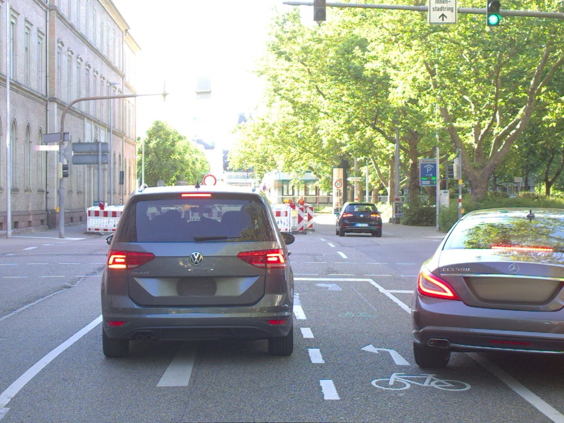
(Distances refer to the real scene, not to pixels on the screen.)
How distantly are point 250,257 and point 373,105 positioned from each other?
5745 centimetres

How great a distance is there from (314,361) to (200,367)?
3.59ft

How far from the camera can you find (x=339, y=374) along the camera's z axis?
10323mm

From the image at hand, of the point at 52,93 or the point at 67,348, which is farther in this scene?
the point at 52,93

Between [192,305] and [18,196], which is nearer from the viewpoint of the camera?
[192,305]

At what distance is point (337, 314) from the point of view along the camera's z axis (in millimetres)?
15604

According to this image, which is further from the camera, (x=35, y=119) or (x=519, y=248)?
(x=35, y=119)

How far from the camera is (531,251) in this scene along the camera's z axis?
951 centimetres

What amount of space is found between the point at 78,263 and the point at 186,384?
17590 millimetres

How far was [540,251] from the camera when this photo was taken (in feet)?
31.4

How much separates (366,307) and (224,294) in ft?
21.4

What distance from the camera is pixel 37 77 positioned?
51.1m

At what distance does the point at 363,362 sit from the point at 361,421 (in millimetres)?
2797

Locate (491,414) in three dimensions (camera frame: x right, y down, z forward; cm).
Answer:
(149, 143, 863)

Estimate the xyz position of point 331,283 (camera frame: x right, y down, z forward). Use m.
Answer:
(0.87, 1.25, 21.12)

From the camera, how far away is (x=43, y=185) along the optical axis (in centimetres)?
5153

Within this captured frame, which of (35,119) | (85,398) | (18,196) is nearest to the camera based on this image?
(85,398)

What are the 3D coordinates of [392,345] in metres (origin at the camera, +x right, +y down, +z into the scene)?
(1.13, 1.36, 12.32)

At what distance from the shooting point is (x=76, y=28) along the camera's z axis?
58417 millimetres

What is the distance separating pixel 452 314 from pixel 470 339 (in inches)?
10.5

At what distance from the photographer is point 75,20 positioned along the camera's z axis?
5821 cm

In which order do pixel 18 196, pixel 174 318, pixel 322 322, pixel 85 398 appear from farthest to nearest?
pixel 18 196 → pixel 322 322 → pixel 174 318 → pixel 85 398

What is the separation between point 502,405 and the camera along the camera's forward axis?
903cm
